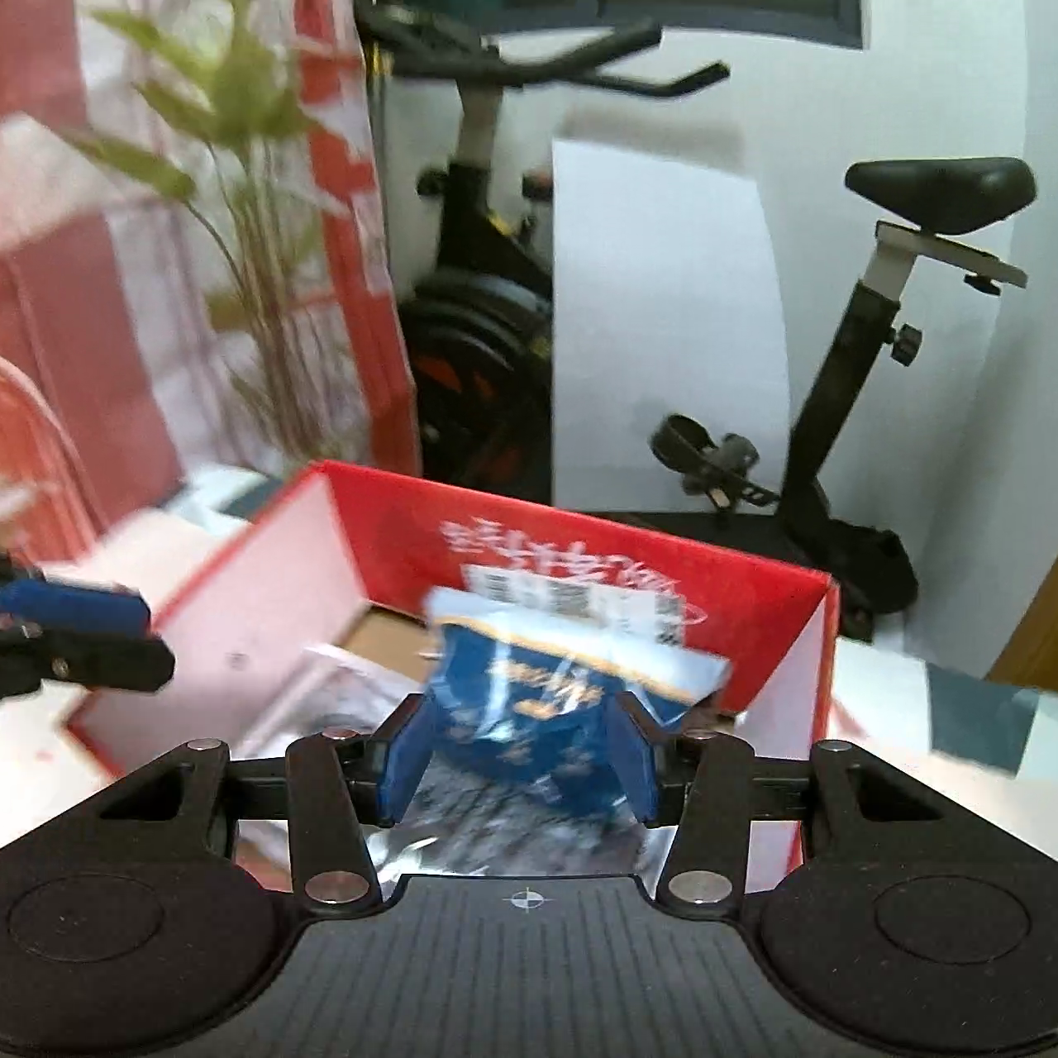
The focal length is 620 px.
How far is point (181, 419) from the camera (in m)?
0.59
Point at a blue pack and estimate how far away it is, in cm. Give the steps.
Position in the image: (518, 683)
Edges: (535, 797), (580, 621)
Span in pixels = √((580 - 535)² + (797 - 621)²) = 182 px
Real span ≈ 9.5 cm
Depth = focal length × real span / span in pixels = 620 × 9.5 / 182 = 32.4 cm
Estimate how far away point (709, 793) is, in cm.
7.5
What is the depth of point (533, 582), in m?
0.35
